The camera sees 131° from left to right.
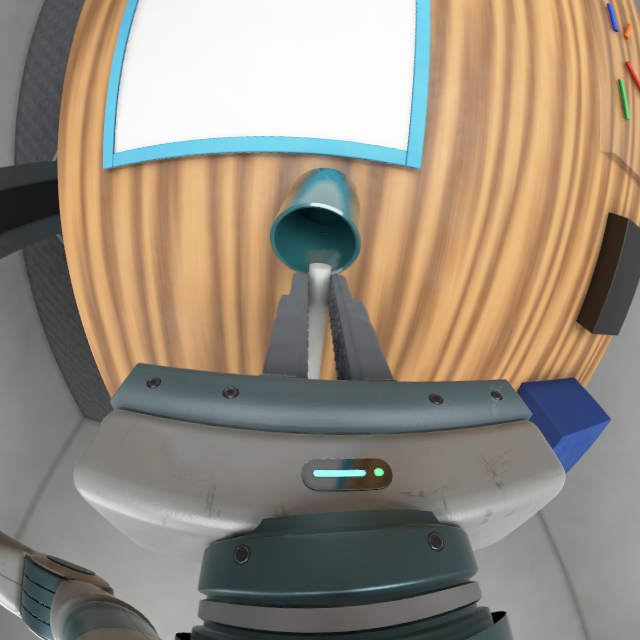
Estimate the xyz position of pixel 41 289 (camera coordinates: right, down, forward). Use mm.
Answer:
(-1601, -175, 1025)

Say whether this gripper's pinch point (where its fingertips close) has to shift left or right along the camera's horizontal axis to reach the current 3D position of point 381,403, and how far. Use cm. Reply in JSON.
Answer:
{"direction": "right", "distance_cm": 1.8}

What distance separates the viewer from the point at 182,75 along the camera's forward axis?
0.649 feet

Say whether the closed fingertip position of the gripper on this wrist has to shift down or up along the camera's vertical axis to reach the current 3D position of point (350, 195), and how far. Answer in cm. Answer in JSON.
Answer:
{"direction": "up", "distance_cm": 8.5}

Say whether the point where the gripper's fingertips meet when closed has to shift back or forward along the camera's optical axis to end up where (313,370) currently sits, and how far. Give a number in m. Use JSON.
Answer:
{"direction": "forward", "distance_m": 0.023}

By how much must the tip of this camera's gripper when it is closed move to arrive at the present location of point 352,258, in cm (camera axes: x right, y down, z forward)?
(2.9, -2.8, 2.3)

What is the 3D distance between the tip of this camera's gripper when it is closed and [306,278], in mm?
21

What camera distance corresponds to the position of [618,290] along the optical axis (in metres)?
0.291

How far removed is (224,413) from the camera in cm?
6.4

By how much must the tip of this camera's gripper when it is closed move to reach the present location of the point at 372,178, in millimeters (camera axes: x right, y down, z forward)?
(59, -132, 69)

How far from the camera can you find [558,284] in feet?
1.115

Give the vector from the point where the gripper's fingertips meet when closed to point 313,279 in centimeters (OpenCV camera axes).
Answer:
(-0.3, -0.5, -1.1)

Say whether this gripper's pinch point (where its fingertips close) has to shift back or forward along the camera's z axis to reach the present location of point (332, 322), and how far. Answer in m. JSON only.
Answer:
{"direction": "back", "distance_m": 0.039}

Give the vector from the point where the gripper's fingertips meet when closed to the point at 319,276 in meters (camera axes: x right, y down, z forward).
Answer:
(0.001, -0.007, -0.014)

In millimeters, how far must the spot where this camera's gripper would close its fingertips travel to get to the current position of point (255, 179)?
161

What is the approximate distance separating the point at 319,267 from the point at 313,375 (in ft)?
0.304

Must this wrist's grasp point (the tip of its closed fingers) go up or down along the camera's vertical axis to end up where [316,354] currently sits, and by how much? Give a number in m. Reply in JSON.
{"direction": "down", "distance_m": 0.051}

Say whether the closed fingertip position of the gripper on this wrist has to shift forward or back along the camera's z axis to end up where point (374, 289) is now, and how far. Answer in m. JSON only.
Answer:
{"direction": "forward", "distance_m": 0.133}
